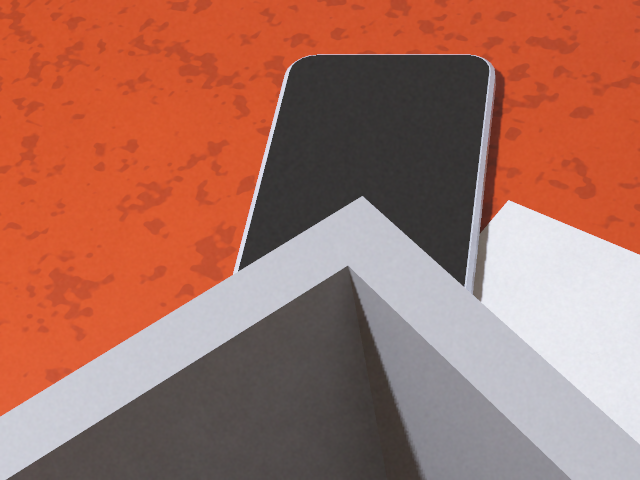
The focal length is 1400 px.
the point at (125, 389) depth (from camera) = 21 cm.
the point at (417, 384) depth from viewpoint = 23 cm.
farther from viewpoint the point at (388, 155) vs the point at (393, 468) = The point at (388, 155).
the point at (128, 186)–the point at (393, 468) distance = 25 cm.
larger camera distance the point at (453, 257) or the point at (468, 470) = The point at (453, 257).
